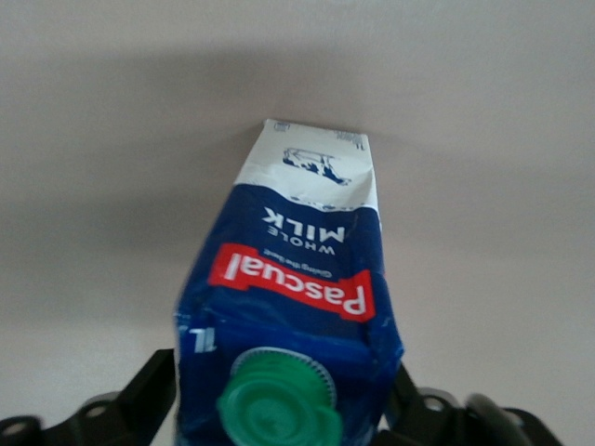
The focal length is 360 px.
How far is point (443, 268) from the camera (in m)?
0.325
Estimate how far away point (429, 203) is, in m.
0.293
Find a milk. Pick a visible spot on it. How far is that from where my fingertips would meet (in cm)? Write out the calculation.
Where the fingertips would meet: pixel (276, 355), depth ≈ 16.4 cm
Milk: pixel (288, 306), depth ≈ 11.5 cm
Forward = object depth - fingertip depth = 11.5 - 16.4 = -4.9 cm
Right of the fingertips ≈ 0.7 cm
Down from the fingertips ≈ -3.4 cm
Total distance = √(forward² + right² + down²) = √((-4.9)² + 0.7² + (-3.4)²) = 6.0 cm
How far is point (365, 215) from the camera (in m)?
0.170
